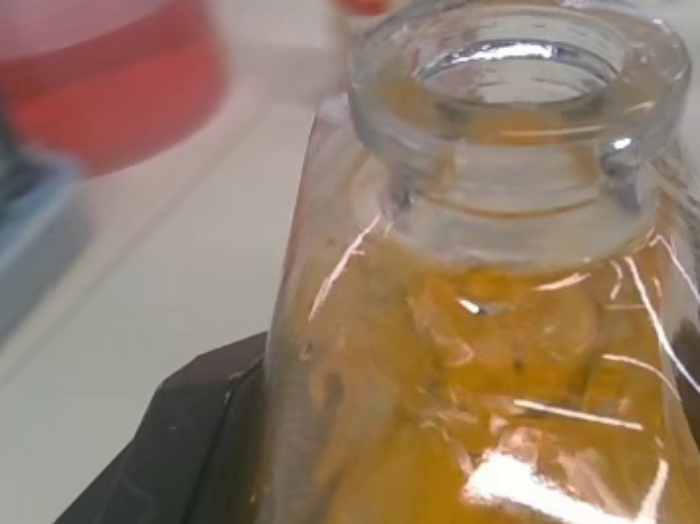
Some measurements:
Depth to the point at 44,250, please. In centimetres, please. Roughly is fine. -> 36 centimetres
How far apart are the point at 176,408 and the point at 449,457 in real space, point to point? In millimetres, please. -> 25 millimetres
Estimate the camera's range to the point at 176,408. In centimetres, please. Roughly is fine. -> 7 centimetres
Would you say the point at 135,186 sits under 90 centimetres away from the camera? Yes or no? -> Yes
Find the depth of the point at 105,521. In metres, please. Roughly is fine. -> 0.06 metres
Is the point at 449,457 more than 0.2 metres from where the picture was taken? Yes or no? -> No
